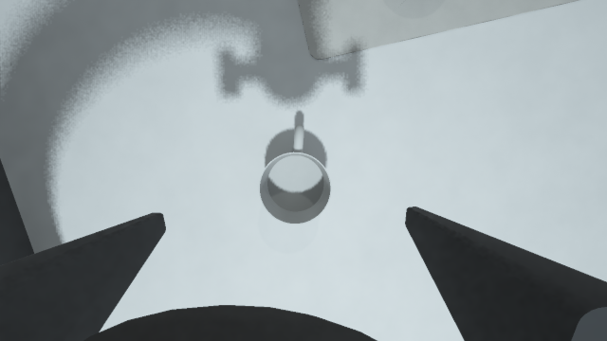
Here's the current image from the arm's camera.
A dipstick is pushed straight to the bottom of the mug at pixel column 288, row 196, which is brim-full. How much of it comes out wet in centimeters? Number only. 5.5
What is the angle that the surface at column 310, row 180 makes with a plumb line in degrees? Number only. 90
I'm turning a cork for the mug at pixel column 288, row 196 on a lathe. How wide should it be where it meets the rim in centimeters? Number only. 7.0
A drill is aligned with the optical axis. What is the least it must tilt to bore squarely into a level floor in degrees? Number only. 3
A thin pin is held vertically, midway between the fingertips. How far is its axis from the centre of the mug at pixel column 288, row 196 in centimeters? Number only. 0.4
